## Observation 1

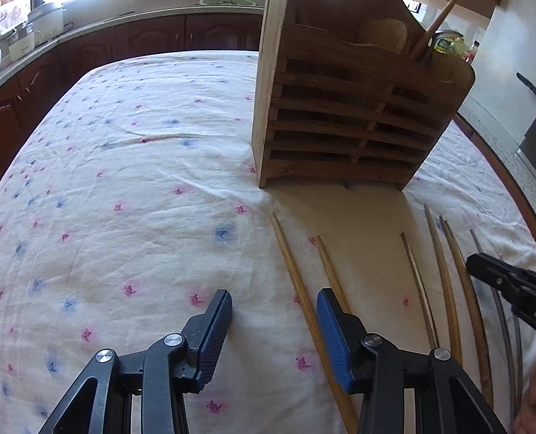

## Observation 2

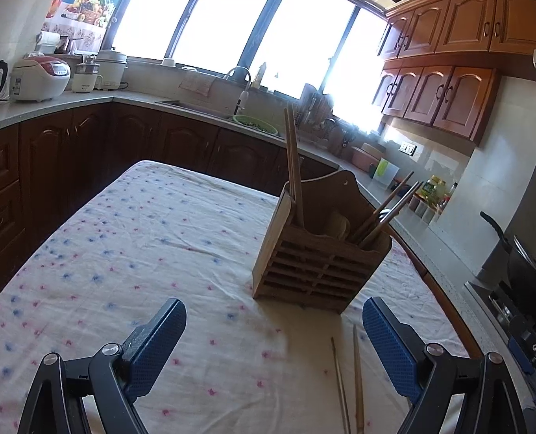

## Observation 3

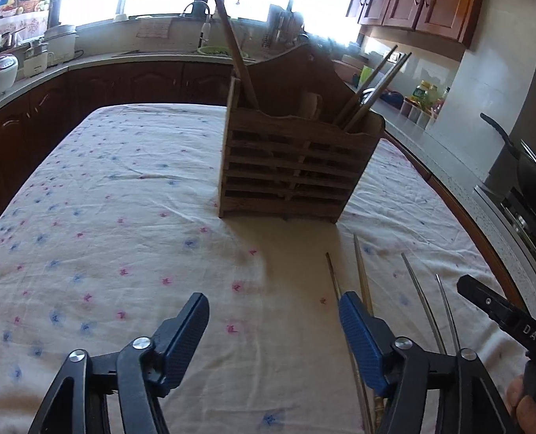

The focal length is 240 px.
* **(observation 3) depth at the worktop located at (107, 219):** 0.207 metres
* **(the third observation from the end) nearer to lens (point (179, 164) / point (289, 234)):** point (289, 234)
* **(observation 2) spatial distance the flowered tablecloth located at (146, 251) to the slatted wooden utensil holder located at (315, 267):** 0.224 metres
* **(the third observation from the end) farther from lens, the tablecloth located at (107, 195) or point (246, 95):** point (246, 95)
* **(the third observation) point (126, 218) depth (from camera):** 0.216 metres
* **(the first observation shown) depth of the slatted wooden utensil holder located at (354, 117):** 0.139 metres
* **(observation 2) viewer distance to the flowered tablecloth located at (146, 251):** 0.299 metres
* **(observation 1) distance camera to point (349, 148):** 0.159 metres
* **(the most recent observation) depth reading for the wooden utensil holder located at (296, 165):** 0.223 metres
